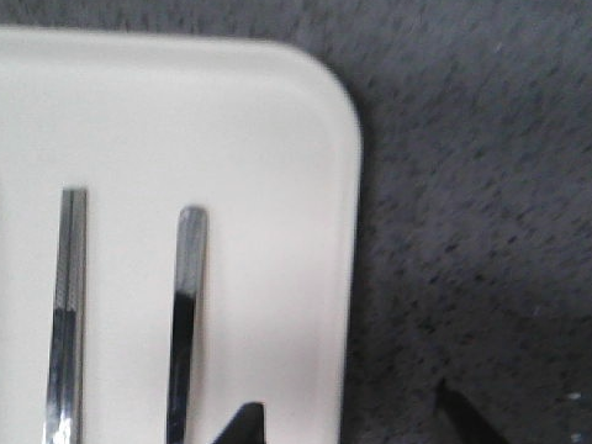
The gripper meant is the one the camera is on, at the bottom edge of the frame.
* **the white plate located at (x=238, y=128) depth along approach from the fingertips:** 118 millimetres.
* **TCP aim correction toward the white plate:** Left: 39 millimetres, up: 44 millimetres.
